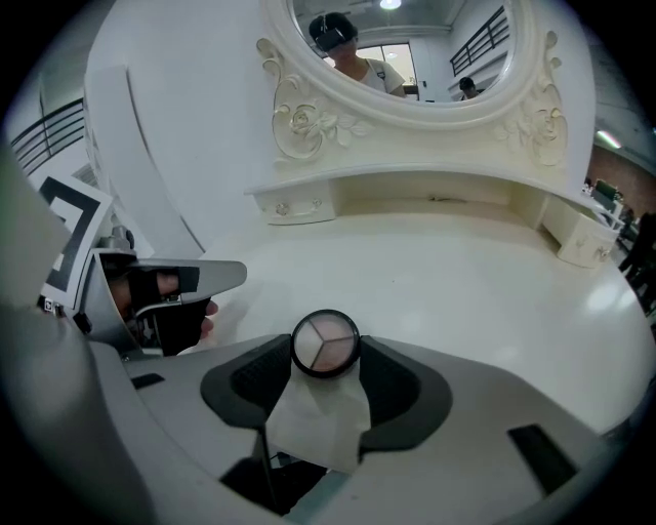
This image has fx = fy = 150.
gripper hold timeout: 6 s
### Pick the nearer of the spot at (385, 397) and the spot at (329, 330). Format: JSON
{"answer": "spot at (385, 397)"}

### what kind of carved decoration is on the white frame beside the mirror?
flowers and scrolls

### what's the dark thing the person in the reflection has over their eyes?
a VR-style headset

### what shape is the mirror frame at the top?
The mirror frame is rounded, like an oval.

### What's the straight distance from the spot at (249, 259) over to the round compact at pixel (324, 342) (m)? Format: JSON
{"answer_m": 0.206}

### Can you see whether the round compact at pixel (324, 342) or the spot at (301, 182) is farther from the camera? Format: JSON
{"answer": "spot at (301, 182)"}

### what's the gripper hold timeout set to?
The gripper hold timeout is set to 6 s.

